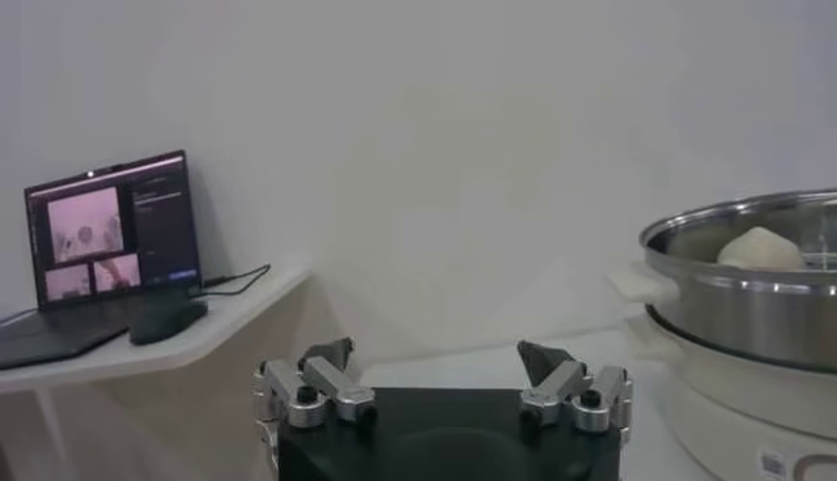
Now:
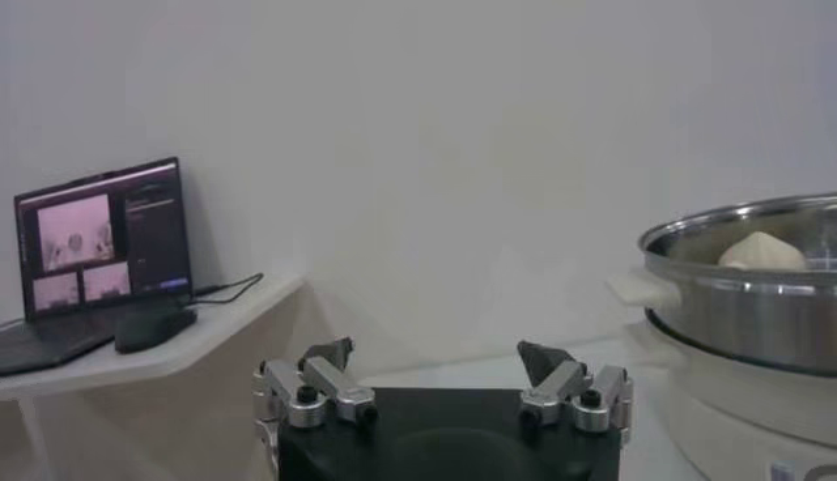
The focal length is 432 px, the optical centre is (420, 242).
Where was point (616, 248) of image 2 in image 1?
[618, 241]
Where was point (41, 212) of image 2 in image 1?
[51, 204]
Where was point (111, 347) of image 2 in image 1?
[126, 338]
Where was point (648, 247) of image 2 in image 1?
[648, 243]
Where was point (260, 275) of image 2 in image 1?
[268, 266]
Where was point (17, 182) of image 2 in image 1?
[23, 177]
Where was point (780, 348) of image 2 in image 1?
[774, 343]
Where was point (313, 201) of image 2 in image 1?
[318, 194]
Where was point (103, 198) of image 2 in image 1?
[112, 190]
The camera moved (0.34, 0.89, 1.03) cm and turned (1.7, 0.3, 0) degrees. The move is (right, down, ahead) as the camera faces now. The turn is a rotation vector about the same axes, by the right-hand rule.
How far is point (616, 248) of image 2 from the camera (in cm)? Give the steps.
Match in image 1: (618, 241)
Lens distortion: small
Corrected for the turn = (618, 241) rotated by (-1.7, -0.3, 0) degrees = (615, 254)
Parallax in y = 254 - 248 = 6 px, too small to triangulate
Depth: about 69.4 cm
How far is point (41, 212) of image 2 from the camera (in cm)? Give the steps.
Match in image 1: (51, 204)
Lens distortion: small
Corrected for the turn = (51, 204) rotated by (-1.7, -0.3, 0) degrees = (48, 217)
Parallax in x = 48 - 41 = 7 px, too small to triangulate
Depth: about 79.9 cm
